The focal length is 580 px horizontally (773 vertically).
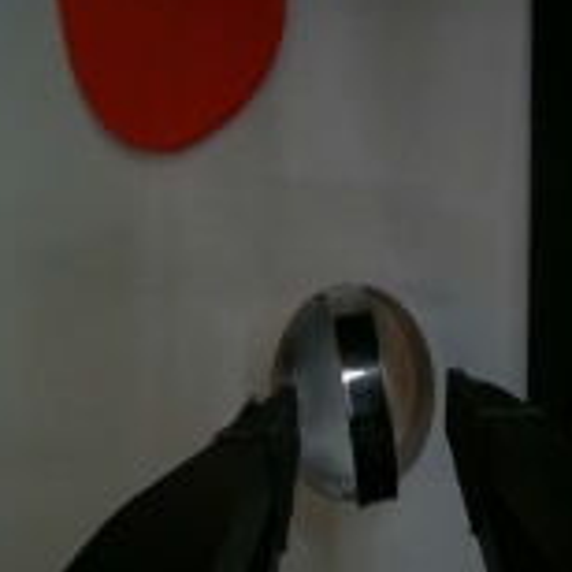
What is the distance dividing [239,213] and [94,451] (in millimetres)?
83

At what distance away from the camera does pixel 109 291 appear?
0.710 feet

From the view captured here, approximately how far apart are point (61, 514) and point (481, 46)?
202mm

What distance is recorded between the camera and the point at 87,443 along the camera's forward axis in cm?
21.5

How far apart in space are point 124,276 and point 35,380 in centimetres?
4.2

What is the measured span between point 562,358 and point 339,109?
4.29 inches

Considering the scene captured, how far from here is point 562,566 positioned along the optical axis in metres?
0.080

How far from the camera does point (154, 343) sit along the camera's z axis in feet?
0.708

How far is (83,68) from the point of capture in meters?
0.216

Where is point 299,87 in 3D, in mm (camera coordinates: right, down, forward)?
(5, -55, 219)

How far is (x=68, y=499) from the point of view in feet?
0.702

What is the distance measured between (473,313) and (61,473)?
0.515 ft

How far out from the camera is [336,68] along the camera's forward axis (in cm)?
21.9

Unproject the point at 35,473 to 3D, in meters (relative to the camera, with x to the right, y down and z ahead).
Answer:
(-0.090, 0.051, 0.215)

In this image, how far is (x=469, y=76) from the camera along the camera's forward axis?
0.711ft

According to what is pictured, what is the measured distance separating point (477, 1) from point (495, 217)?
0.201 ft

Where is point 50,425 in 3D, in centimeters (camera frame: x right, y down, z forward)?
(-8.4, 3.8, 21.5)

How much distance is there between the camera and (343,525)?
214 millimetres
